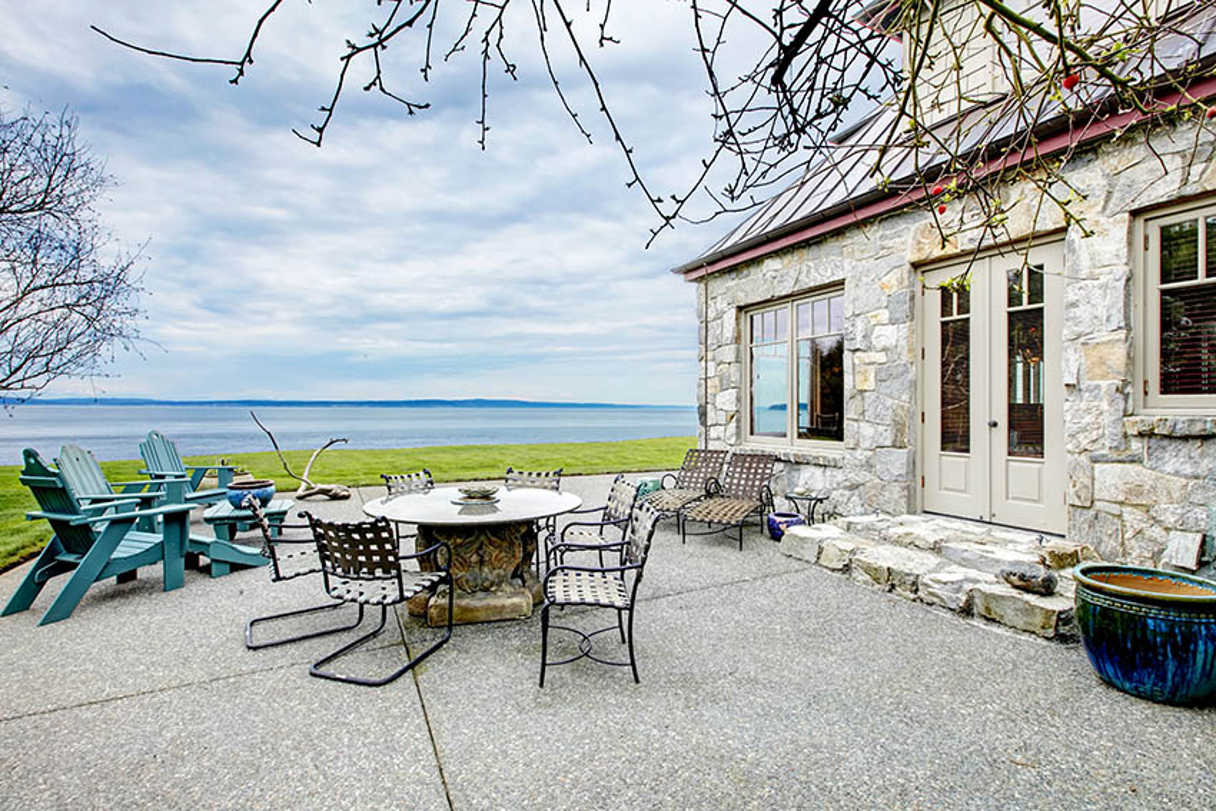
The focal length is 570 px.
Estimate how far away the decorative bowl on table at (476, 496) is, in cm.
424.6
